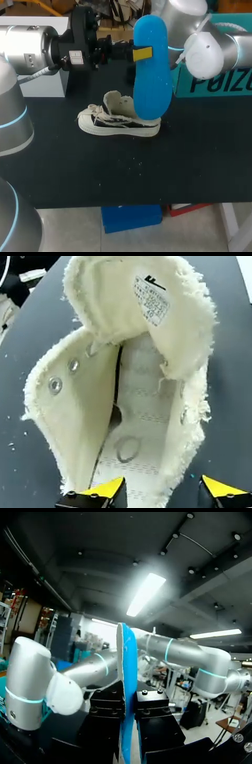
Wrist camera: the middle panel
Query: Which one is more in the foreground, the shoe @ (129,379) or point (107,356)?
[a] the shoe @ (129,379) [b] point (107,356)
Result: b
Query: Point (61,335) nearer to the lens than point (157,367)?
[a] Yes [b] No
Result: b
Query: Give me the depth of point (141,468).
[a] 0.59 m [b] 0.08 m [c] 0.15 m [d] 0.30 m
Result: c
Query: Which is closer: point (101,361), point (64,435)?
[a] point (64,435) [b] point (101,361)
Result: a
